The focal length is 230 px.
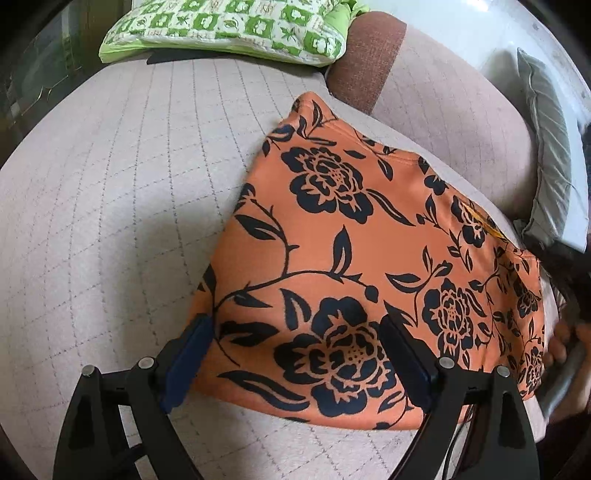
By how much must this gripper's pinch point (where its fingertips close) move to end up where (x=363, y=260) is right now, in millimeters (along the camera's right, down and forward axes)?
(47, -30, 19)

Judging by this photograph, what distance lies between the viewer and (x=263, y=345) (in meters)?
0.112

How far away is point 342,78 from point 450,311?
39.2 centimetres

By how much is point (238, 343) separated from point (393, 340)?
0.254 ft

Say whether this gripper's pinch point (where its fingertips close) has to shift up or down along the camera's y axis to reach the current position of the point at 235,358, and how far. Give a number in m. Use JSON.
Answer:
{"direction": "down", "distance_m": 0.020}

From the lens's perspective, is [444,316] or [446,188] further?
[446,188]

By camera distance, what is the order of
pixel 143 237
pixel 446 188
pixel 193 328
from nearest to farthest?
pixel 193 328
pixel 143 237
pixel 446 188

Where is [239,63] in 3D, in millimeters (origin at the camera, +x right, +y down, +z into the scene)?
(-91, -319, 273)

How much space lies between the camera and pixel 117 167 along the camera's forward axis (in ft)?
0.515

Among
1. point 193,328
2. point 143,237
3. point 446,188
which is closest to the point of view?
point 193,328

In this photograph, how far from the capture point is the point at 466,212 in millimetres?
183

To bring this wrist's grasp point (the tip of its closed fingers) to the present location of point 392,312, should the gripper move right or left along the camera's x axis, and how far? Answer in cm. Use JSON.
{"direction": "right", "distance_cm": 6.7}

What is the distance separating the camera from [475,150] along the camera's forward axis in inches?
11.66

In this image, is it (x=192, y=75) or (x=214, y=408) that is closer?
(x=214, y=408)

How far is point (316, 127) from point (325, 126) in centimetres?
1.2

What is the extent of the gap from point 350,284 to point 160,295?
12.4 centimetres

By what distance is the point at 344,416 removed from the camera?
0.106m

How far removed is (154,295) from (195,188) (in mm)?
90

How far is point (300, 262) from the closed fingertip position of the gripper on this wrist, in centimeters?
3.0

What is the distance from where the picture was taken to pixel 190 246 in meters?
0.148

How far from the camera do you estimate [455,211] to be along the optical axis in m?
0.187

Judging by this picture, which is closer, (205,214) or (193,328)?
(193,328)

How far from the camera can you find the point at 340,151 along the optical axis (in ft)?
0.610

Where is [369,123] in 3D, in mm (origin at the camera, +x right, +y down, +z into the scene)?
(119, -205, 301)

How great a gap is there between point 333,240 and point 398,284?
59mm

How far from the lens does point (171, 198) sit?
15.9 centimetres

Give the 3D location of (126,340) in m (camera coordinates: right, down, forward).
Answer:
(-0.109, 0.057, 0.110)
